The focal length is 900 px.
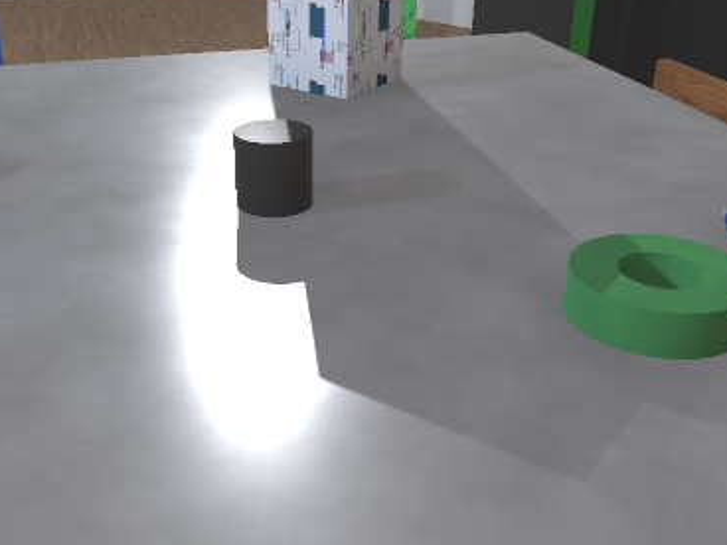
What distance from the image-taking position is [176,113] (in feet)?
1.957

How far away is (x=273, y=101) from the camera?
62.4 centimetres

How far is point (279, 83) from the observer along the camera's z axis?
2.152 ft

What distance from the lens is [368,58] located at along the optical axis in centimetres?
63.8

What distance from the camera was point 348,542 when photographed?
0.241 m

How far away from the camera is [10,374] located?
0.310m

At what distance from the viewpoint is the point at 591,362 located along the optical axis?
0.328 meters

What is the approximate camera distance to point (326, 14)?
2.010 feet
